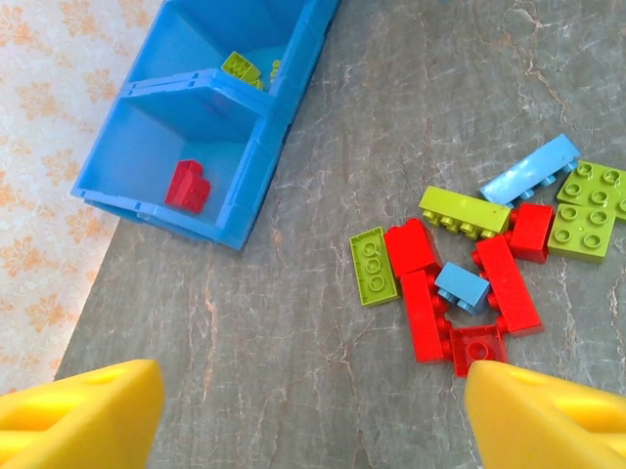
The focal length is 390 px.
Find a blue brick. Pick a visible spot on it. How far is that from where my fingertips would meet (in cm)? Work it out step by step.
Where the fingertips would meet: at (313, 377), depth ~ 9.4 cm
Blue brick: at (538, 170), depth ~ 26.1 cm
Ahead = object depth - fingertip depth = 26.1 - 9.4 = 16.7 cm
Right of the fingertips ~ 15.7 cm
Down from the fingertips ~ -7.9 cm
Straight-line distance = sqrt(ahead**2 + right**2 + down**2) = sqrt(16.7**2 + 15.7**2 + (-7.9)**2) = 24.2 cm
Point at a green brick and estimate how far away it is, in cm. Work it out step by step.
Location: (373, 268)
Opposite edges: (363, 232), (381, 302)
Size in pixels = sqrt((381 - 363)**2 + (302 - 232)**2) = 72 px
Real size ~ 6.4 cm
Depth = focal length * real size / size in pixels = 390 * 6.4 / 72 = 34.7 cm
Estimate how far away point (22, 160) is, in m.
0.538
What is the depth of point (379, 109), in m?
0.399
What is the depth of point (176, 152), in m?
0.574
